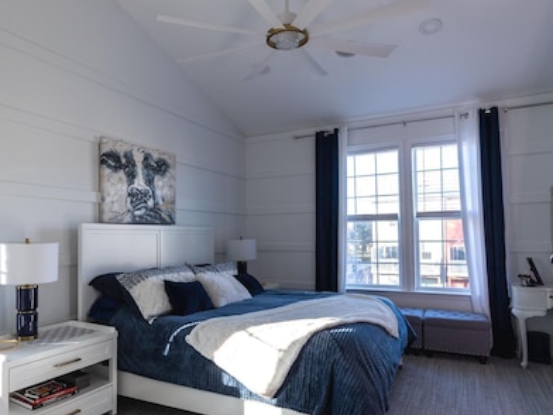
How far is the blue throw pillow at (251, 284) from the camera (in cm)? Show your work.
Endpoints: (239, 272), (259, 294)
Actual span ≈ 30.7 cm
Span in the image = sqrt((259 - 239)^2 + (294 - 272)^2) = 30 px
Focal length ≈ 400 px
Distance from the camera = focal length * actual span / span in the image = 400 * 30.7 / 30 = 409.3 cm
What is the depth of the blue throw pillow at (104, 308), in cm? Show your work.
Endpoints: (109, 297), (96, 323)
Actual span ≈ 23.0 cm
Span in the image = sqrt((109 - 96)^2 + (323 - 297)^2) = 29 px
Distance from the camera = focal length * actual span / span in the image = 400 * 23.0 / 29 = 317.2 cm
